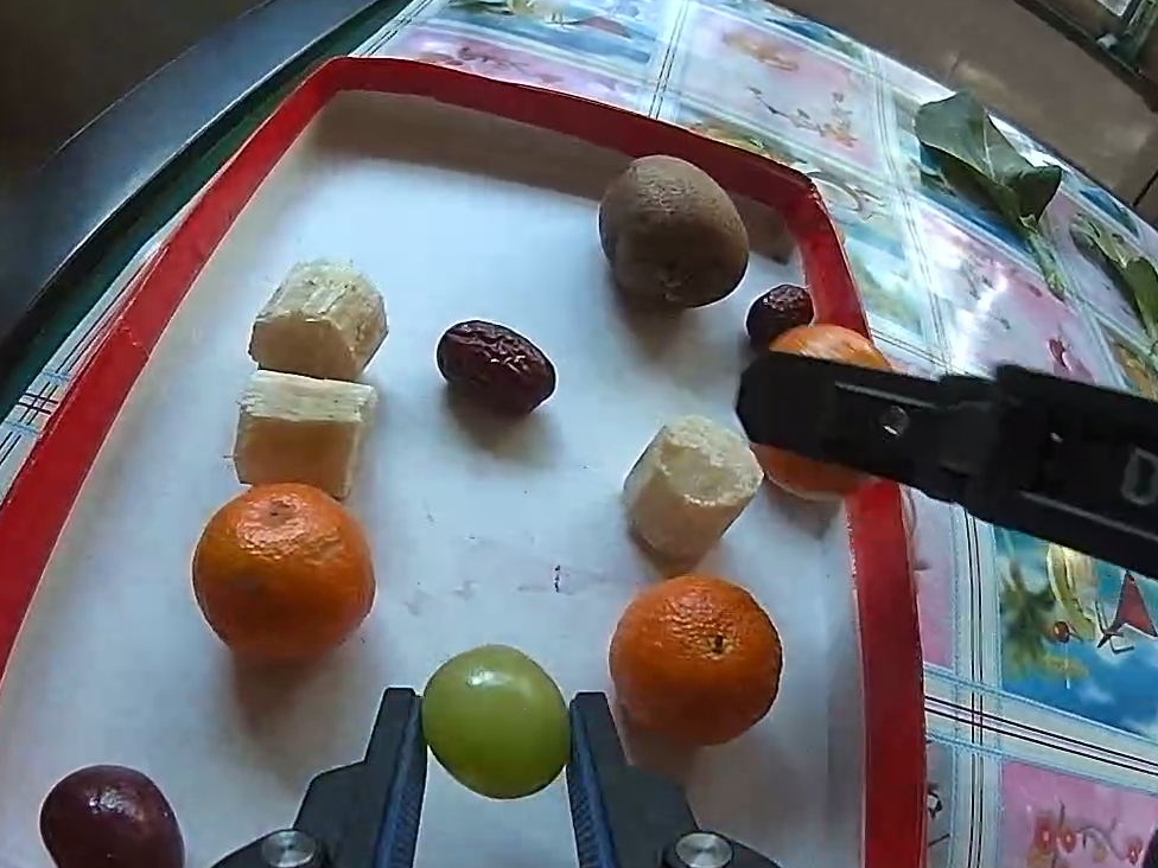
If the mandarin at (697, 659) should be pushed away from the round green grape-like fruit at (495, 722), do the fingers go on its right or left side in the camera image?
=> Left.
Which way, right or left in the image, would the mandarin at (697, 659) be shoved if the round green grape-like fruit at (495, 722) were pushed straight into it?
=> Right.
